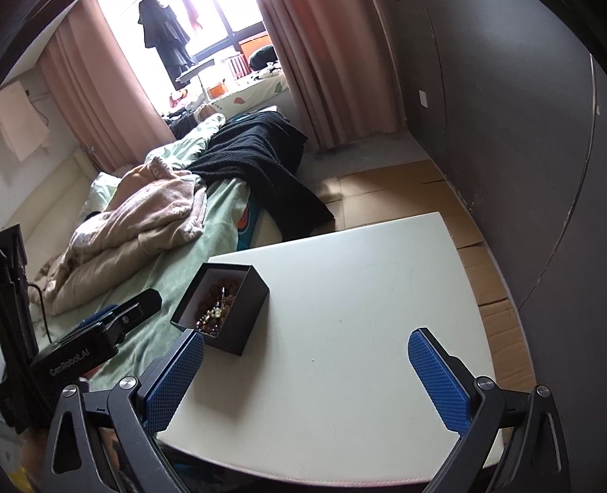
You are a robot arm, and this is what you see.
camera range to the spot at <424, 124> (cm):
111.6
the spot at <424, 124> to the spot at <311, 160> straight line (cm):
78.3
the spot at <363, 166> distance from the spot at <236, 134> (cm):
73.6
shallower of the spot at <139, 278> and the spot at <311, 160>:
spot at <139, 278>
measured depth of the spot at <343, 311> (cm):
29.9
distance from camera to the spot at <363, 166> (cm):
136.0
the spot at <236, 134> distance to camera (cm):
107.8
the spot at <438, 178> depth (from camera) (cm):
106.6
